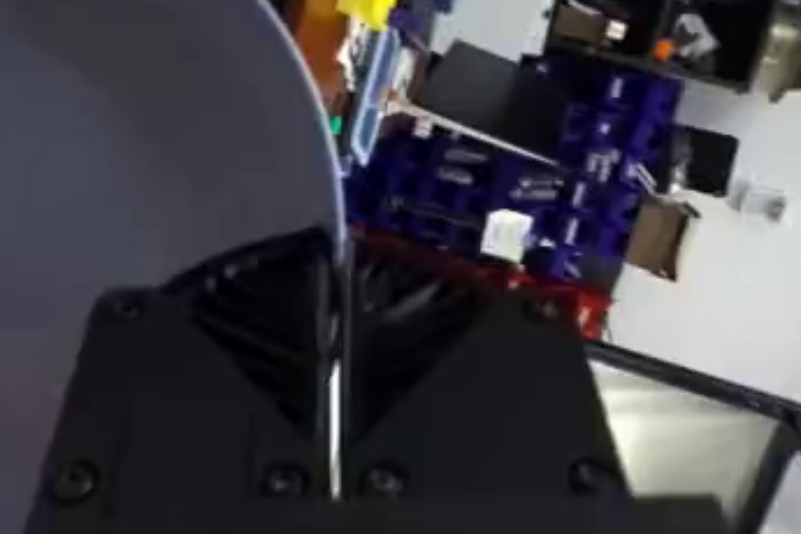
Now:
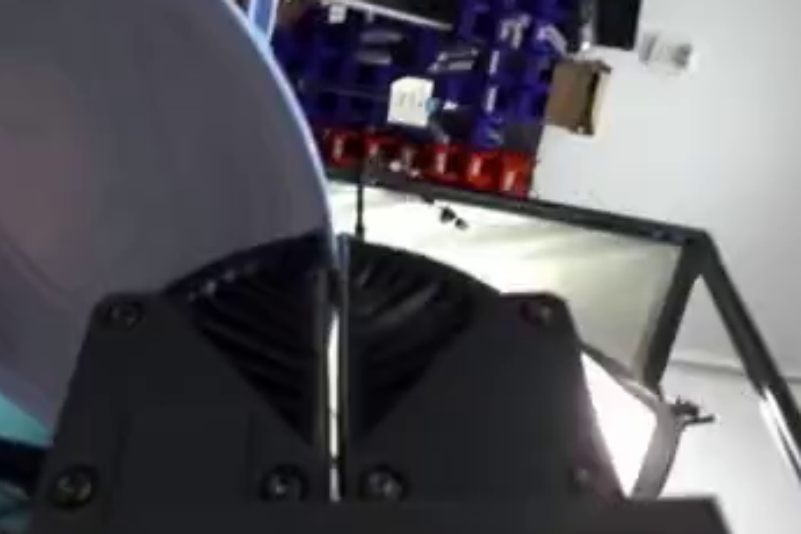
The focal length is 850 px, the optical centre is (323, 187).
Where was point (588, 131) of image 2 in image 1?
[671, 275]
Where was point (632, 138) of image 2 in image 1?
[718, 291]
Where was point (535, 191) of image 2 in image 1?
[610, 335]
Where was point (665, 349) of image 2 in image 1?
[754, 525]
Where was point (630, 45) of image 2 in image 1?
[721, 191]
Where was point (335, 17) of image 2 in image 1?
[420, 131]
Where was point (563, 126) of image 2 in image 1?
[644, 268]
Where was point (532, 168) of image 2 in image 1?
[608, 307]
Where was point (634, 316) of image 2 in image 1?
[722, 488]
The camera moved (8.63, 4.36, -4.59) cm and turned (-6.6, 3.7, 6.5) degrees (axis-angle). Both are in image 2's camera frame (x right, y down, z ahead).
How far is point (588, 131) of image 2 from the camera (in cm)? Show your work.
In image 1: (671, 275)
Lens distortion: small
Corrected for the turn = (671, 275) rotated by (6.6, -3.7, -6.5) degrees = (610, 140)
Shift in x = 610 - 588 = 22 px
Pixels from centre = 610 - 323 = 287 px
Depth = (focal length * move right - pixels from centre * move ahead) / shift = (850 * 8.63 - 287 * (-4.59)) / 22 = (7335.5 - (-1317.33)) / 22 = 8652.83 / 22 = 393.3 cm
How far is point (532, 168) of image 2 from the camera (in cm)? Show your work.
In image 1: (608, 307)
Lens distortion: small
Corrected for the turn = (608, 307) rotated by (6.6, -3.7, -6.5) degrees = (552, 178)
Shift in x = 552 - 532 = 20 px
Pixels from centre = 552 - 323 = 229 px
Depth = (focal length * move right - pixels from centre * move ahead) / shift = (850 * 8.63 - 229 * (-4.59)) / 20 = (7335.5 - (-1051.11)) / 20 = 8386.61 / 20 = 419.3 cm
